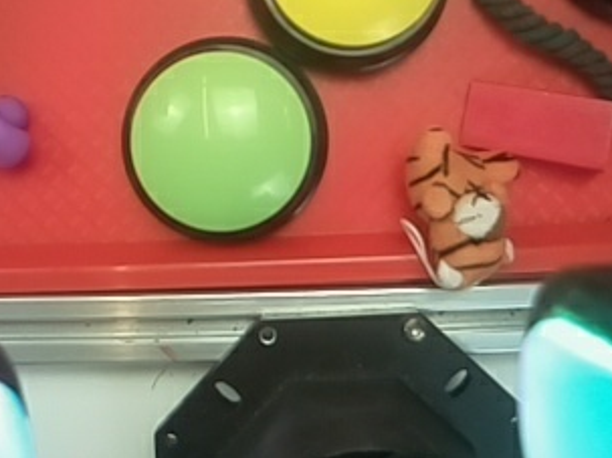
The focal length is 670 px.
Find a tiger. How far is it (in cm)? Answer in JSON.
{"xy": [461, 206], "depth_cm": 25.7}
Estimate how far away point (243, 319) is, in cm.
28.6
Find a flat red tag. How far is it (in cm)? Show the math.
Pixel: (536, 126)
Edge pixels: (532, 160), (544, 91)
Size in the image = sqrt((544 - 532)^2 + (160 - 91)^2) = 70 px
True size: about 3.0 cm
Depth = focal length * true size / size in the image = 670 * 3.0 / 70 = 28.7 cm
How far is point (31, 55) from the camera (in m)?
0.29
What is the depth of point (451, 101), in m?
0.30
